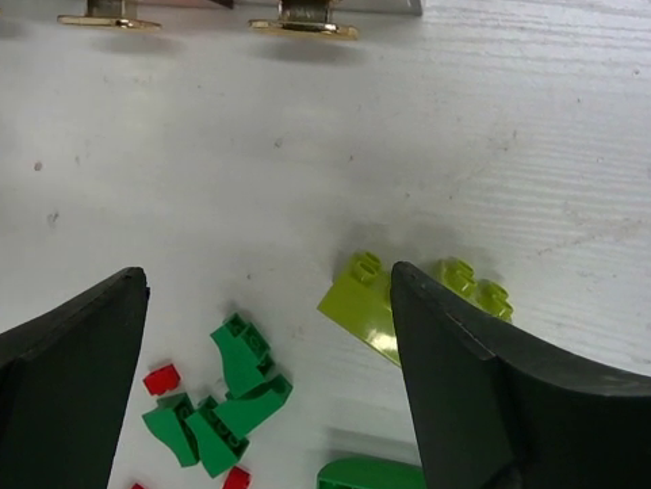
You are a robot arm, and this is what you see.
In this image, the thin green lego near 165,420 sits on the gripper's left.
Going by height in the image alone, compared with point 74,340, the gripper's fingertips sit higher.
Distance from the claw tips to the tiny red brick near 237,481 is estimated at 17 centimetres.
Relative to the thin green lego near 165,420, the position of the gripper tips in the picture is higher.
